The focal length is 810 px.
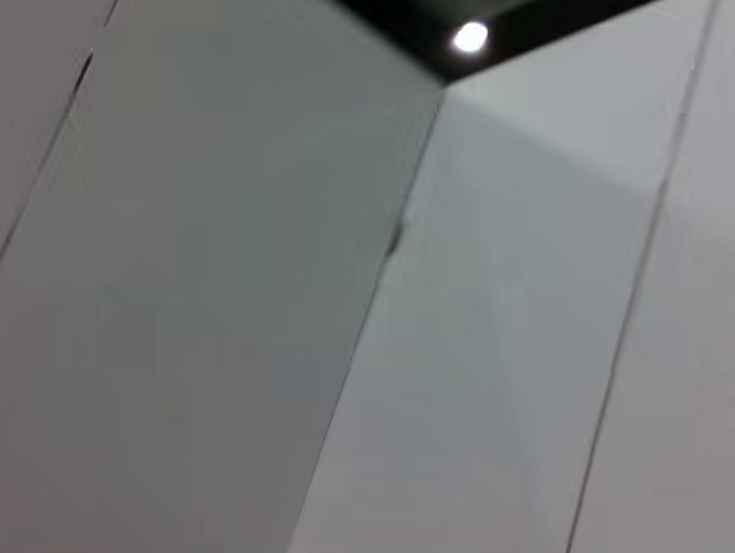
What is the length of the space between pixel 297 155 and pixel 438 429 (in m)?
0.351

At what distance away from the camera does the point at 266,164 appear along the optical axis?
0.908m

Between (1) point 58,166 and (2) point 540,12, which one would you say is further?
(2) point 540,12

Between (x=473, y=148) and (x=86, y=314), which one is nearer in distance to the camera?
(x=86, y=314)

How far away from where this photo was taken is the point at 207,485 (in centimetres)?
85.1

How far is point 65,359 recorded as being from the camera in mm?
782

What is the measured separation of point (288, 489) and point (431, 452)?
196 millimetres

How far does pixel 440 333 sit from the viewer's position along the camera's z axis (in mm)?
852

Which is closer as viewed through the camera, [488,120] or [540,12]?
[488,120]

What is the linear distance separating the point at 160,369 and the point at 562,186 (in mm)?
438

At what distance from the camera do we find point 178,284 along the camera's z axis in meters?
0.845

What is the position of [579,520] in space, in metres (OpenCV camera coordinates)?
(0.161, 0.184, 0.625)

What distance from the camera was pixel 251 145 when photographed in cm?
89.8

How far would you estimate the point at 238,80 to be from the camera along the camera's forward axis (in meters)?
0.894

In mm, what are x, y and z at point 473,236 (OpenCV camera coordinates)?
(113, -43, 869)

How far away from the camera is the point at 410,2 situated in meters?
2.614

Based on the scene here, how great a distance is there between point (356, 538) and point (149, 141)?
0.457 m
